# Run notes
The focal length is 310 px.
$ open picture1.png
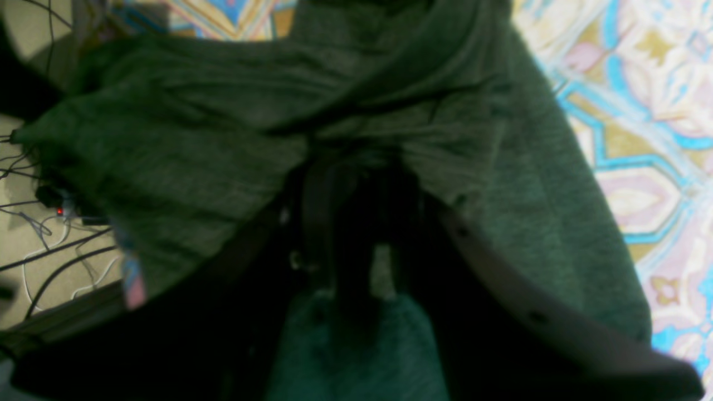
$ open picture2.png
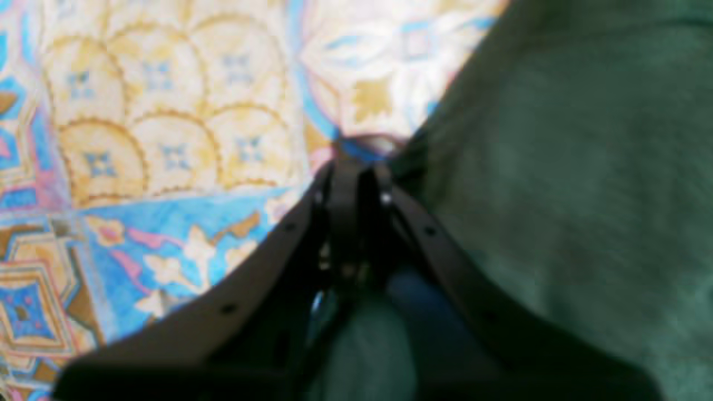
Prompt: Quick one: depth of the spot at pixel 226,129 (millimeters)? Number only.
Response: 109

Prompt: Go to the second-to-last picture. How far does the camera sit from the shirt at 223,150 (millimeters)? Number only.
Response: 126

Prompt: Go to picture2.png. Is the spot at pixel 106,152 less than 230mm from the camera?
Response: yes

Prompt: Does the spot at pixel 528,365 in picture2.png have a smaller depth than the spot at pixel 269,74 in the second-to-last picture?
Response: yes

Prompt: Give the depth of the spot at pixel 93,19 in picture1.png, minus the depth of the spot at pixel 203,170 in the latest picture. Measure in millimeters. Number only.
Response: 28

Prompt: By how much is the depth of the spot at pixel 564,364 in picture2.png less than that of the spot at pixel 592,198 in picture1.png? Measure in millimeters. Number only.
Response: 69

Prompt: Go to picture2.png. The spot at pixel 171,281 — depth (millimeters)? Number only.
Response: 125

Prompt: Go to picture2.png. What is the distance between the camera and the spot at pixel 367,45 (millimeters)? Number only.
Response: 103

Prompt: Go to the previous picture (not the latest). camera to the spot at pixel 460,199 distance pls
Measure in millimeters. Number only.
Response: 114

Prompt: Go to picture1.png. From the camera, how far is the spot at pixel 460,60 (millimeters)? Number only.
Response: 109

